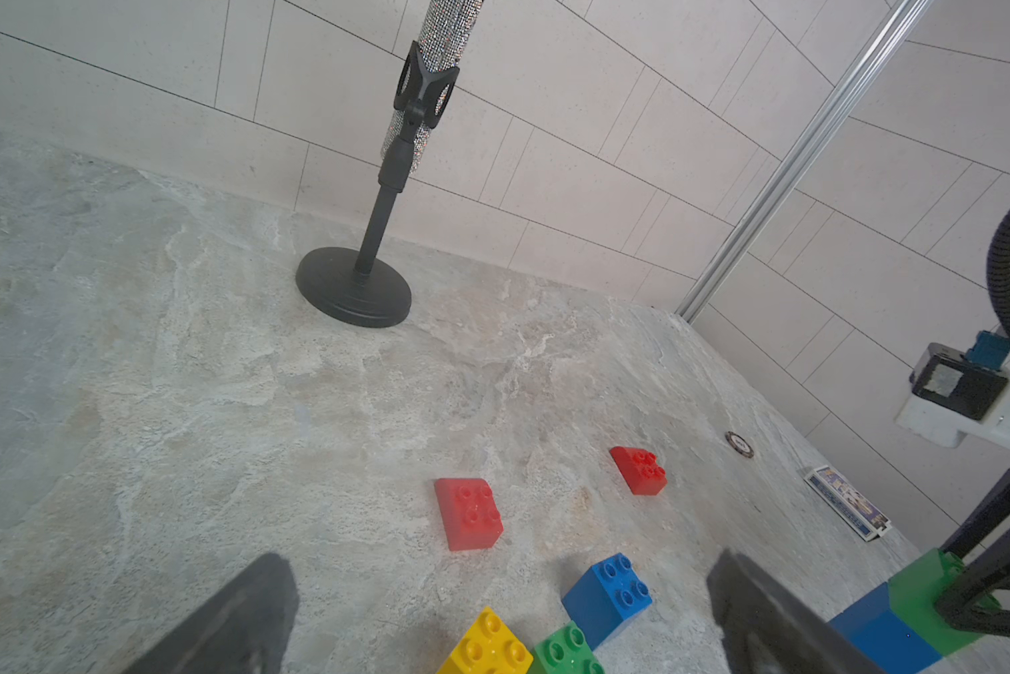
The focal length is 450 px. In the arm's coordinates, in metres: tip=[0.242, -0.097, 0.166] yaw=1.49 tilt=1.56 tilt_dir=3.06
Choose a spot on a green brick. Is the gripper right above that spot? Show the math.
Green brick: at (566, 669)
Spot straight below the gripper: below the image
Offset right in the image ≈ 0.093 m
Offset up in the image ≈ 0.058 m
Image right, in the arm's axes = (cos(yaw), sin(yaw)) = (cos(1.49), sin(1.49)) = (0.081, 0.997)
Image up, in the arm's axes = (-sin(yaw), cos(yaw)) = (-0.997, 0.081)
Move = offset right · image right + offset up · image up = 0.093 · (0.081, 0.997) + 0.058 · (-0.997, 0.081) = (-0.050, 0.097) m
New position = tip + move = (0.242, -0.097) + (-0.050, 0.097) = (0.192, 0.000) m
Distance to move = √((-0.050)² + 0.097²) = 0.109 m
Lined up (within 0.02 m)? 0.109 ≥ 0.02, so no
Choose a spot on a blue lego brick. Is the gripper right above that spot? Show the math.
Blue lego brick: at (606, 600)
Spot straight below the gripper: below the image
Offset right in the image ≈ 0.124 m
Offset up in the image ≈ 0.096 m
Image right, in the arm's axes = (cos(yaw), sin(yaw)) = (cos(1.49), sin(1.49)) = (0.081, 0.997)
Image up, in the arm's axes = (-sin(yaw), cos(yaw)) = (-0.997, 0.081)
Move = offset right · image right + offset up · image up = 0.124 · (0.081, 0.997) + 0.096 · (-0.997, 0.081) = (-0.086, 0.131) m
New position = tip + move = (0.242, -0.097) + (-0.086, 0.131) = (0.156, 0.034) m
Distance to move = √((-0.086)² + 0.131²) = 0.157 m
Lined up (within 0.02 m)? 0.157 ≥ 0.02, so no
